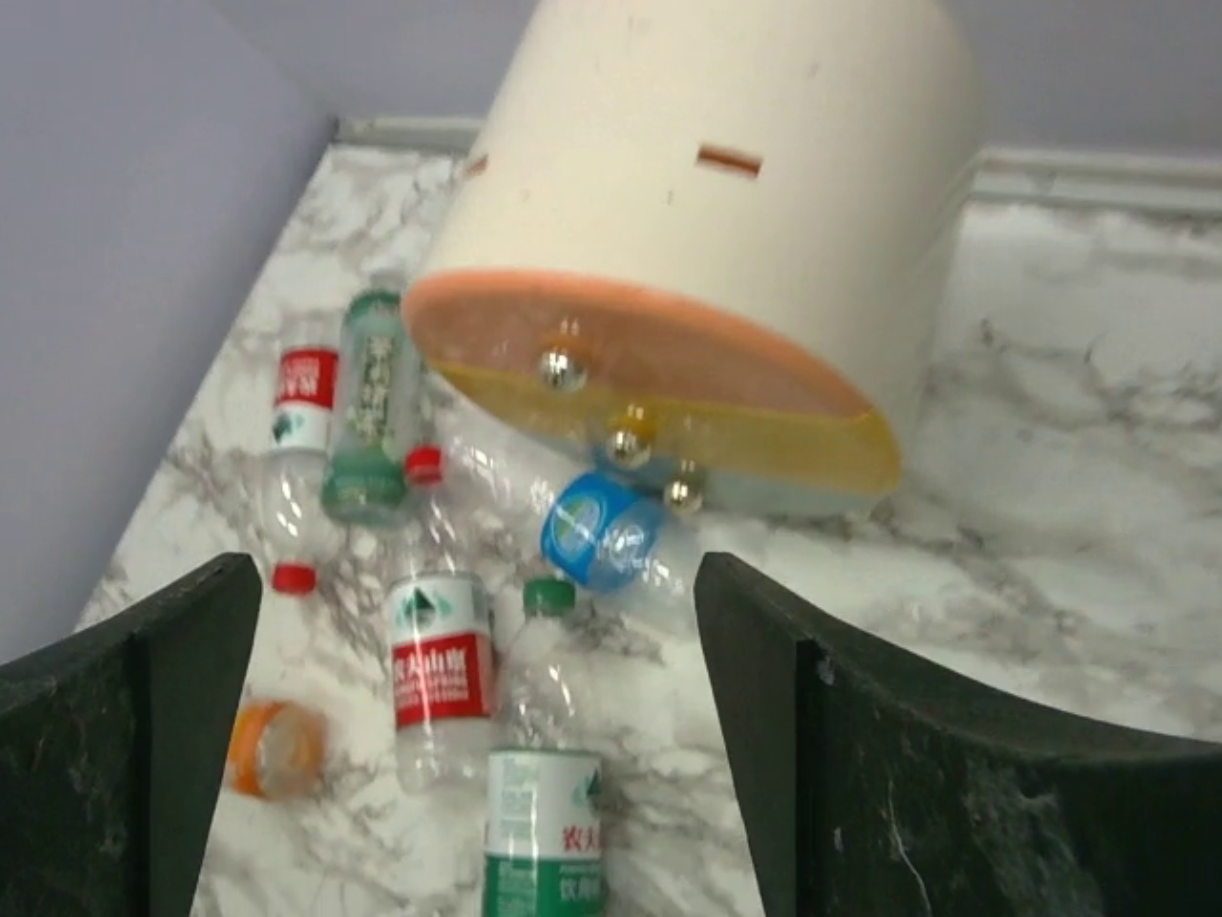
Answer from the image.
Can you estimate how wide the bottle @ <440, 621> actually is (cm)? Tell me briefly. My estimate is 6 cm.
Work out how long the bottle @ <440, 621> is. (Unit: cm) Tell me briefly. Around 22 cm, longest side.
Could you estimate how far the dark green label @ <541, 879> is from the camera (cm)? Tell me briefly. The depth is 42 cm.
